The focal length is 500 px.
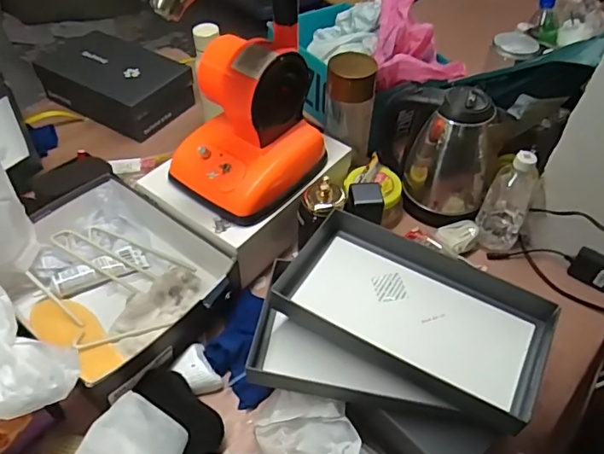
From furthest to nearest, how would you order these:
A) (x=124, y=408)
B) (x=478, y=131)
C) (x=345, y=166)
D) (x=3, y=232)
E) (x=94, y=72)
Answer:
(x=94, y=72), (x=345, y=166), (x=478, y=131), (x=3, y=232), (x=124, y=408)

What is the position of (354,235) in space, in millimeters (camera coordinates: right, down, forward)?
(72, 11, 688)

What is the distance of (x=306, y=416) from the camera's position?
0.574 meters

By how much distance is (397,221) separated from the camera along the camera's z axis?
36.18 inches

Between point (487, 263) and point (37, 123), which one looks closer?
point (487, 263)

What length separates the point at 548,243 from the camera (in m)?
0.845

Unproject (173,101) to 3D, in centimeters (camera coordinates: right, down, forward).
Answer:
(-27.3, -26.5, 106.5)

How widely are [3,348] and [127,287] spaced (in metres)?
0.246

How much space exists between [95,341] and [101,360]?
0.034m

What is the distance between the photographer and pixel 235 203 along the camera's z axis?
73.2 centimetres

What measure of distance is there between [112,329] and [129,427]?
0.628ft

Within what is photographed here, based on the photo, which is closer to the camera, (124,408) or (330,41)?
(124,408)

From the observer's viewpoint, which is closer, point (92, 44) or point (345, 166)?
point (345, 166)

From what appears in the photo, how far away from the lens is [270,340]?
0.633 meters

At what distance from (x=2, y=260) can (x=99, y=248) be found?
5.79 inches

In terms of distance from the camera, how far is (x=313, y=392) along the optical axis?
1.942 feet

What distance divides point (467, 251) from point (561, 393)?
265mm

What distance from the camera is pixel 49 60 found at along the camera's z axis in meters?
1.085

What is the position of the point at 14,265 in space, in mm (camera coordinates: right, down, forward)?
(-417, 56, 728)

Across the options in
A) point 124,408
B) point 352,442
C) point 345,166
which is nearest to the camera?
point 352,442

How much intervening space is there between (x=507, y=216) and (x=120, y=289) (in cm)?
64.7

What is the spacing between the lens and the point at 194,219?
0.766 meters

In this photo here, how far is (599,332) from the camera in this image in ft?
2.482
